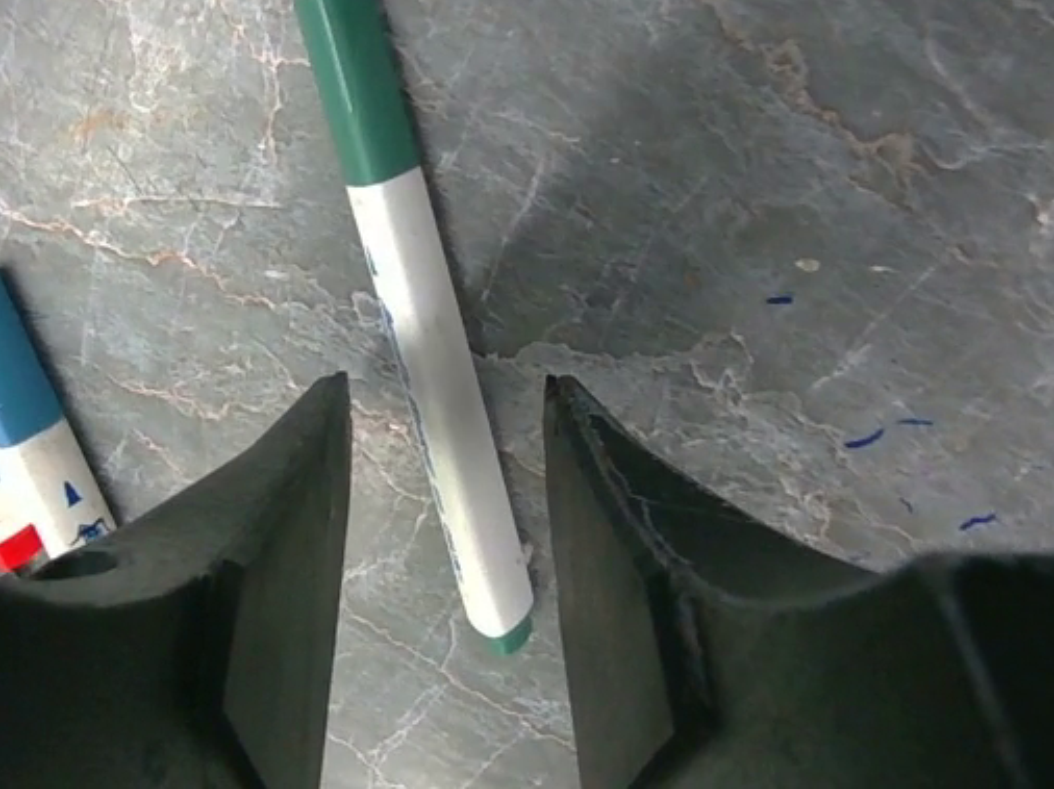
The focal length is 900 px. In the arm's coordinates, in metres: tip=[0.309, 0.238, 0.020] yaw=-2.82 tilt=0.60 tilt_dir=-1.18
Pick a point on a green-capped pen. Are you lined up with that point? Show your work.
Green-capped pen: pixel (413, 313)
Going straight down, the gripper lands at: (449, 386)
Offset right in the picture ≈ -0.006 m
Offset up in the picture ≈ 0.013 m
Picture right, in the arm's axes = (cos(yaw), sin(yaw)) = (cos(-2.82), sin(-2.82)) = (-0.949, -0.316)
Picture up, in the arm's axes = (-sin(yaw), cos(yaw)) = (0.316, -0.949)
Move = offset right * picture right + offset up * picture up = -0.006 * (-0.949, -0.316) + 0.013 * (0.316, -0.949) = (0.010, -0.010) m
Goal = tip + move = (0.309, 0.238) + (0.010, -0.010) = (0.319, 0.228) m
Distance to move = sqrt(0.010^2 + (-0.010)^2) = 0.014 m
Lined up (within 0.02 m)? 0.014 < 0.02, so yes
